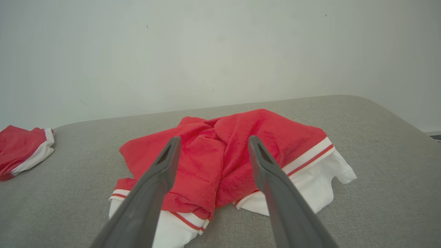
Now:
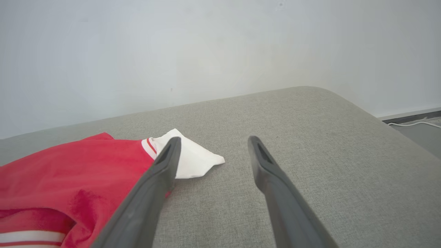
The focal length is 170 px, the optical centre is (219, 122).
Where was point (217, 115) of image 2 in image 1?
hidden
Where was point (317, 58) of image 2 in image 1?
[359, 67]
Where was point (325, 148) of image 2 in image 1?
[367, 153]
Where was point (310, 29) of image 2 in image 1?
[354, 39]
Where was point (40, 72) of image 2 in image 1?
[105, 70]
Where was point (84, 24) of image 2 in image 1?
[146, 31]
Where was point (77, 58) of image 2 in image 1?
[137, 60]
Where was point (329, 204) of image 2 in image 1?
[371, 200]
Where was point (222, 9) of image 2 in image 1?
[268, 20]
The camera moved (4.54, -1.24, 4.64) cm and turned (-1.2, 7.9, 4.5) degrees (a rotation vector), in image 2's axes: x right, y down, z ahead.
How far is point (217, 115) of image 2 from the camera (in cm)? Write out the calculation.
Match in image 1: hidden, so can't triangulate
Depth ≈ 36.3 cm
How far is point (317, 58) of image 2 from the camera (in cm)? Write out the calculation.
Match in image 1: (359, 67)
Lens distortion: small
Corrected for the turn = (359, 67) rotated by (1.2, -7.9, -4.5) degrees = (320, 59)
Parallax in x = 320 − 317 = 3 px, too small to triangulate
Depth ≈ 56.9 cm
